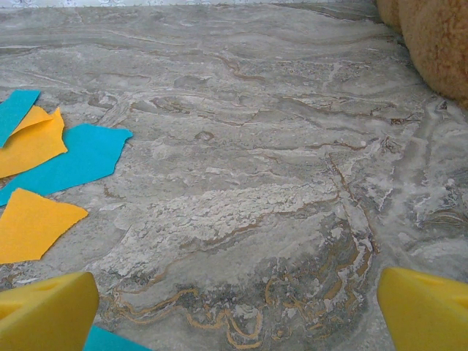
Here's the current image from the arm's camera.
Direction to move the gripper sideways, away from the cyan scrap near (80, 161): right.
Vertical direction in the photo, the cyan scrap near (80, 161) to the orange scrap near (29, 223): down.
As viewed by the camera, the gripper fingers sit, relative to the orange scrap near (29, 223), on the right.
